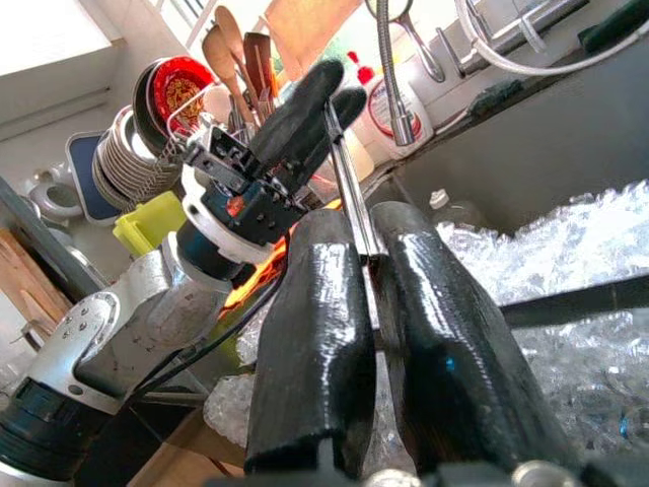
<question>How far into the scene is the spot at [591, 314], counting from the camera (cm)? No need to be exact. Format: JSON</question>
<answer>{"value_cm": 11}</answer>
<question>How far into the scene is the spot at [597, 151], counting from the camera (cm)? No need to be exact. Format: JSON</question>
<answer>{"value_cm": 48}</answer>
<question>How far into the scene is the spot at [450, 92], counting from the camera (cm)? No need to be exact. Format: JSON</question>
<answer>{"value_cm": 61}</answer>
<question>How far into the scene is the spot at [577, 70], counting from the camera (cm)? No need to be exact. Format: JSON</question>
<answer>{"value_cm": 45}</answer>
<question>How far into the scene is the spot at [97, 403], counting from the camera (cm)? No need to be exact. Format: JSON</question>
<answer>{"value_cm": 26}</answer>
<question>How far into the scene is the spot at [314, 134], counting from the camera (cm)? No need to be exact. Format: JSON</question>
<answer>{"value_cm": 24}</answer>
